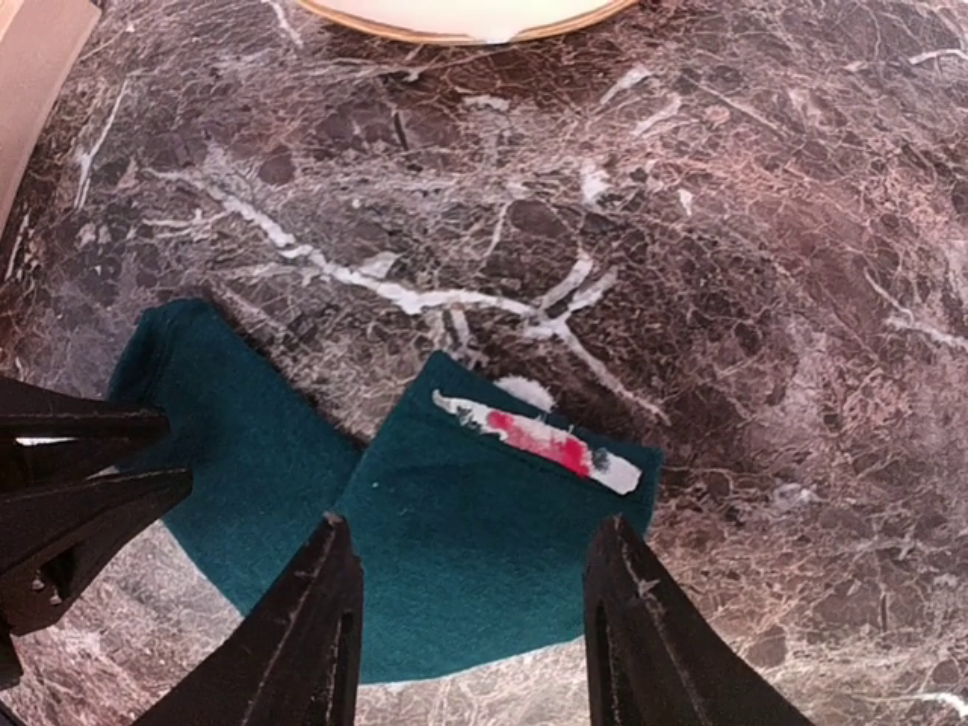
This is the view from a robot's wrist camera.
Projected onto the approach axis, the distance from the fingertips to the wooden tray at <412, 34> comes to 12.5 centimetres.
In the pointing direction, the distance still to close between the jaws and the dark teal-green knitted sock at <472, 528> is 3.8 centimetres.
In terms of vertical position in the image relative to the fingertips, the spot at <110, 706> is further down.
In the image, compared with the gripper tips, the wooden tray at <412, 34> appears higher.
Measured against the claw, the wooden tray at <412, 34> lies left.
